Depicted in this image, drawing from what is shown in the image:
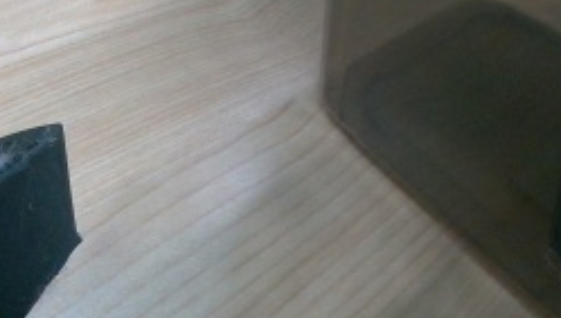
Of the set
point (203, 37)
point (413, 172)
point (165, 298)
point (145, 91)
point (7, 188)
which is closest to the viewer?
point (7, 188)

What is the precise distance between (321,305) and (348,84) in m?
0.07

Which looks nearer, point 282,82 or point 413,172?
point 413,172

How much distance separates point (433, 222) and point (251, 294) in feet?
0.21

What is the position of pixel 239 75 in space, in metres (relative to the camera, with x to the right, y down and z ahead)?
(-0.016, -0.033, 0.193)

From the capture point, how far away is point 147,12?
0.691ft

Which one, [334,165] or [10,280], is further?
[334,165]

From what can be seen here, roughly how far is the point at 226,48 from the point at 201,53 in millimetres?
11

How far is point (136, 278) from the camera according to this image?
14.2cm

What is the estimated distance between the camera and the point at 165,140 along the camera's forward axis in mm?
171

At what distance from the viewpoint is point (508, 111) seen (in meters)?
0.11

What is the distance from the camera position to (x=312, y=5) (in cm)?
22.2

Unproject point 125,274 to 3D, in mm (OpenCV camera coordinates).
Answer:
(-45, 33, 143)

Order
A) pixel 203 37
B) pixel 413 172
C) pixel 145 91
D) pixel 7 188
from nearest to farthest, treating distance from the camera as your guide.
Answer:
pixel 7 188, pixel 413 172, pixel 145 91, pixel 203 37

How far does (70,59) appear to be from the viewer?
19.0cm

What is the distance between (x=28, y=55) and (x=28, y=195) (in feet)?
0.46

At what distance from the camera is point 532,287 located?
5.81 inches

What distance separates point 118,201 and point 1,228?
0.09 metres

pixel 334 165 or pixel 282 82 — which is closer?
pixel 334 165

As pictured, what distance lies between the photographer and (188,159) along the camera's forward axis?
168 mm

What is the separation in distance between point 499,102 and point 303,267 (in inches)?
2.82

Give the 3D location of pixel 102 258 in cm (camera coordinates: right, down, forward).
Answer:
(-5.3, 2.9, 14.5)

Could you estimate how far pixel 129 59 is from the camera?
0.19m
